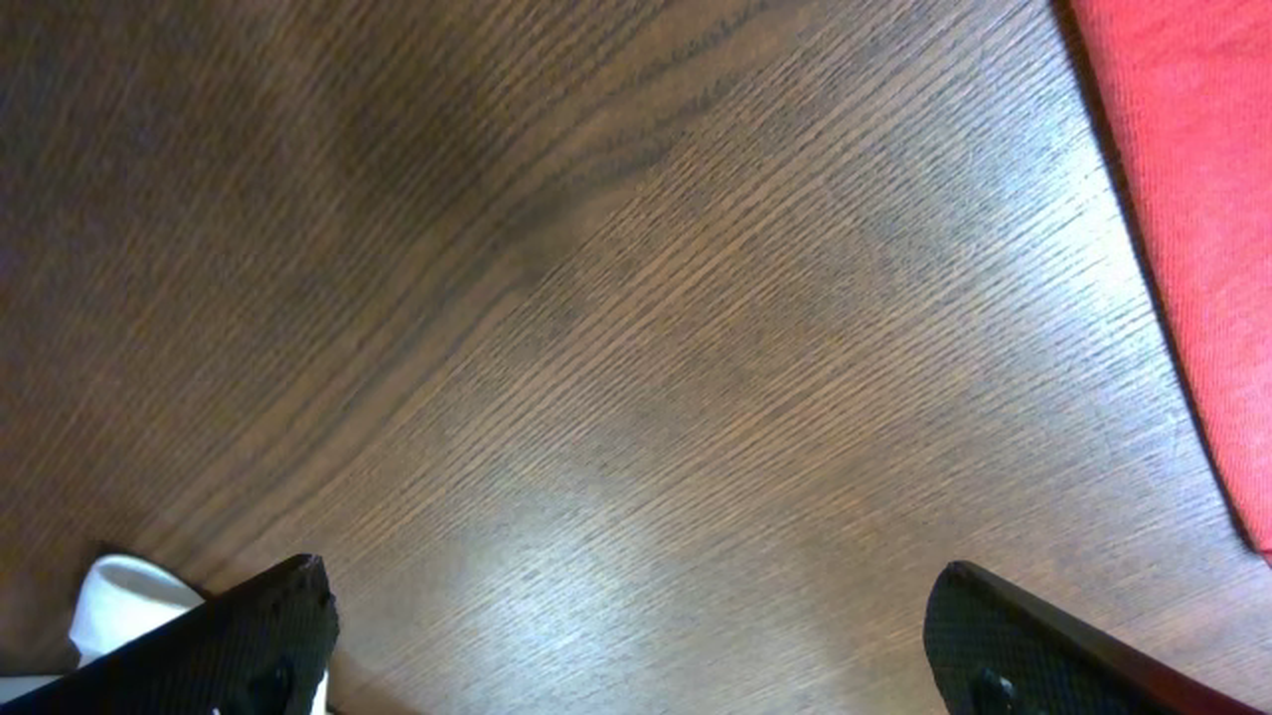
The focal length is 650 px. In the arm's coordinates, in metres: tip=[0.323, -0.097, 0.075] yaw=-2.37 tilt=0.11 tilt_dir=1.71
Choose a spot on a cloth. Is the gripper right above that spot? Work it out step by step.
Cloth: at (1181, 50)
Spot straight below the gripper: (653, 327)
Error right in the picture ≈ 0.102 m
Error up in the picture ≈ 0.067 m
Picture right, in the arm's axes = (cos(yaw), sin(yaw)) = (cos(-2.37), sin(-2.37)) = (-0.717, -0.697)
Picture up, in the arm's axes = (-sin(yaw), cos(yaw)) = (0.697, -0.717)
Move = error right × picture right + error up × picture up = 0.102 × (-0.717, -0.697) + 0.067 × (0.697, -0.717) = (-0.026, -0.119) m
New position = tip + move = (0.323, -0.097) + (-0.026, -0.119) = (0.297, -0.216) m
Distance to move = √((-0.026)² + (-0.119)²) = 0.122 m
Lined up (within 0.02 m)? 0.122 ≥ 0.02, so no
